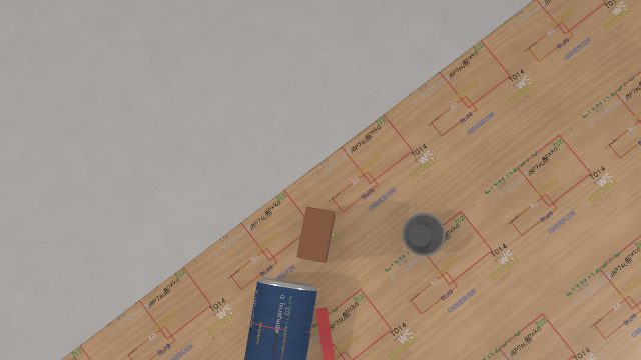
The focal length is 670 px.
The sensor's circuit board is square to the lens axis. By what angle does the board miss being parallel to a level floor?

about 7 degrees

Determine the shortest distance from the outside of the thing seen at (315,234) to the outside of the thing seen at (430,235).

about 85 mm

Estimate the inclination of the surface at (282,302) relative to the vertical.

about 90 degrees

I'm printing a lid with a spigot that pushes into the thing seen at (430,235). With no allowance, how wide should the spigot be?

about 47 mm

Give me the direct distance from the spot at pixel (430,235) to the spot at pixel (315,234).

about 169 mm

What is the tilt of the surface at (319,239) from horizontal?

about 0 degrees

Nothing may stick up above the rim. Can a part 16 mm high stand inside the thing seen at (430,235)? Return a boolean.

true

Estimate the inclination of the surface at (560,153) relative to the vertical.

about 90 degrees

